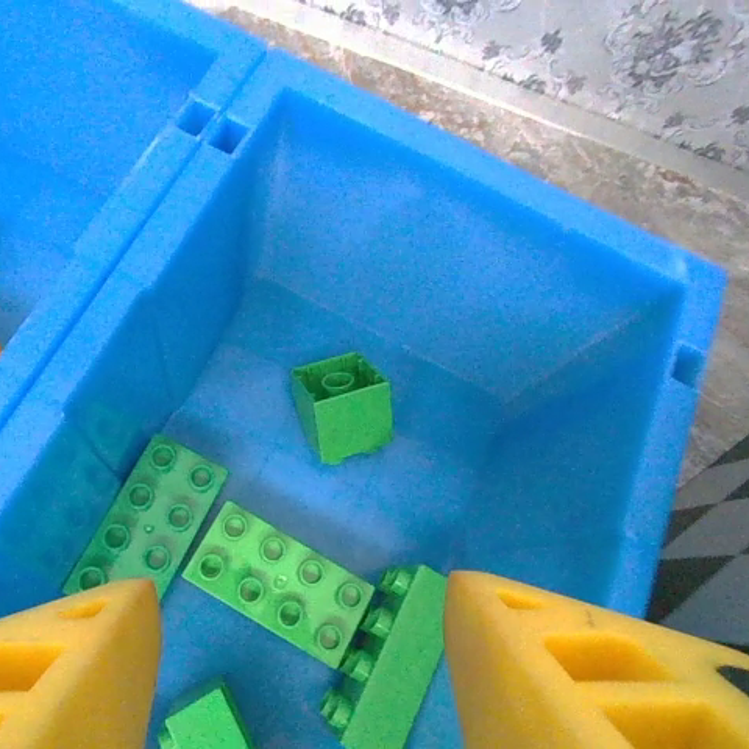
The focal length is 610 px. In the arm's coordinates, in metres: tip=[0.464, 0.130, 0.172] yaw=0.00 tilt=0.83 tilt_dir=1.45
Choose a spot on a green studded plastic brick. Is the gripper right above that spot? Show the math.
Green studded plastic brick: at (255, 568)
Spot straight below the gripper: (252, 615)
Gap right in the image: about 0.001 m
Gap up in the image: about 0.016 m
Image right, in the arm's axes = (cos(yaw), sin(yaw)) = (cos(0.00), sin(0.00)) = (1.000, 0.000)
Image up, in the arm's axes = (-sin(yaw), cos(yaw)) = (0.000, 1.000)
Move = gap right * image right + gap up * image up = 0.001 * (1.000, 0.000) + 0.016 * (0.000, 1.000) = (0.001, 0.016) m
Goal = tip + move = (0.464, 0.130) + (0.001, 0.016) = (0.465, 0.146) m
Distance to move = sqrt(0.001^2 + 0.016^2) = 0.016 m
Lined up (within 0.02 m)? 0.016 < 0.02, so yes
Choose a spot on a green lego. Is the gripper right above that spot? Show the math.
Green lego: at (390, 663)
Spot straight below the gripper: (252, 615)
Gap right in the image: about 0.045 m
Gap up in the image: about -0.016 m
Image right, in the arm's axes = (cos(yaw), sin(yaw)) = (cos(0.00), sin(0.00)) = (1.000, 0.000)
Image up, in the arm's axes = (-sin(yaw), cos(yaw)) = (0.000, 1.000)
Move = gap right * image right + gap up * image up = 0.045 * (1.000, 0.000) + (-0.016) * (0.000, 1.000) = (0.045, -0.016) m
Goal = tip + move = (0.464, 0.130) + (0.045, -0.016) = (0.509, 0.114) m
Distance to move = sqrt(0.045^2 + (-0.016)^2) = 0.048 m
Lined up (within 0.02 m)? 0.048 >= 0.02, so no
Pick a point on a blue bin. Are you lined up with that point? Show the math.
Blue bin: at (539, 331)
Spot straight below the gripper: (252, 615)
Gap right in the image: about 0.099 m
Gap up in the image: about 0.093 m
Image right, in the arm's axes = (cos(yaw), sin(yaw)) = (cos(0.00), sin(0.00)) = (1.000, 0.000)
Image up, in the arm's axes = (-sin(yaw), cos(yaw)) = (0.000, 1.000)
Move = gap right * image right + gap up * image up = 0.099 * (1.000, 0.000) + 0.093 * (0.000, 1.000) = (0.099, 0.093) m
Goal = tip + move = (0.464, 0.130) + (0.099, 0.093) = (0.563, 0.223) m
Distance to move = sqrt(0.099^2 + 0.093^2) = 0.136 m
Lined up (within 0.02 m)? 0.136 >= 0.02, so no
